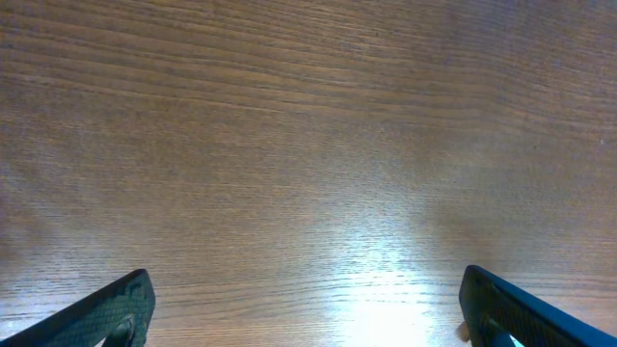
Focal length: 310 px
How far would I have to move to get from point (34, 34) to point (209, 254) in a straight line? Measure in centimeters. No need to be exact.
17 centimeters.
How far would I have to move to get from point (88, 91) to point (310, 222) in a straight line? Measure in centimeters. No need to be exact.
17 centimeters.
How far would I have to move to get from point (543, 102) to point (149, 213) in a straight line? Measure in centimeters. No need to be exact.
30 centimeters.
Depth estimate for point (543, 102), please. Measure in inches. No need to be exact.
10 inches.
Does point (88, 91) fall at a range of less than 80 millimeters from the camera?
No.
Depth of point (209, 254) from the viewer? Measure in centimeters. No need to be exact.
23 centimeters.
